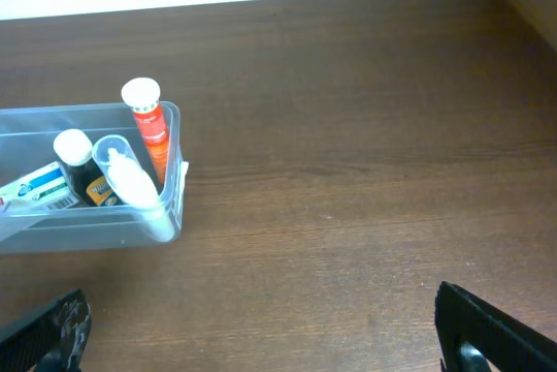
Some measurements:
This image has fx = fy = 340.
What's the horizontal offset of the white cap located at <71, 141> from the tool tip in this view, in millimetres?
169 millimetres to the left to line up with the white cap located at <71, 141>.
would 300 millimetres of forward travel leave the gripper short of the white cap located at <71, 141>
no
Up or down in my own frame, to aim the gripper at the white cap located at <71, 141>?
To aim directly at the white cap located at <71, 141>, the end effector must shift, in its own frame, down.
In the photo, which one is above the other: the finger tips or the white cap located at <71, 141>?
The white cap located at <71, 141> appears above the finger tips in the photo.
